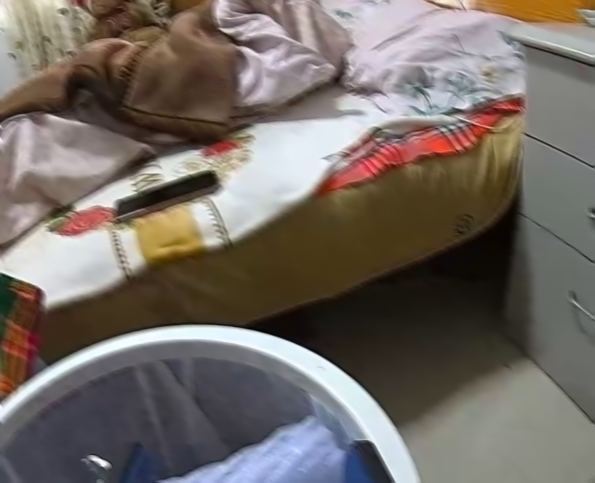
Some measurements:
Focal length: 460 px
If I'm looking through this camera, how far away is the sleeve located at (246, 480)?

~167 mm.

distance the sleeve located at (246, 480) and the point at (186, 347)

~87 mm.

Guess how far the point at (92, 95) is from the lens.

~755 mm.

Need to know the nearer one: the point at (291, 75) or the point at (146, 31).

The point at (291, 75).

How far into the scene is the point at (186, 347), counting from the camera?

~233 mm.

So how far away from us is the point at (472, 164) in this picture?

~655 mm.

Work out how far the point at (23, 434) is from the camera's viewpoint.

~206 mm.

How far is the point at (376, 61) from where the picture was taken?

~843 mm.

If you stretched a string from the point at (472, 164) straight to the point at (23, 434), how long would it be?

~650 mm.

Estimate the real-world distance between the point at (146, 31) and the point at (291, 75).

~1777 mm.

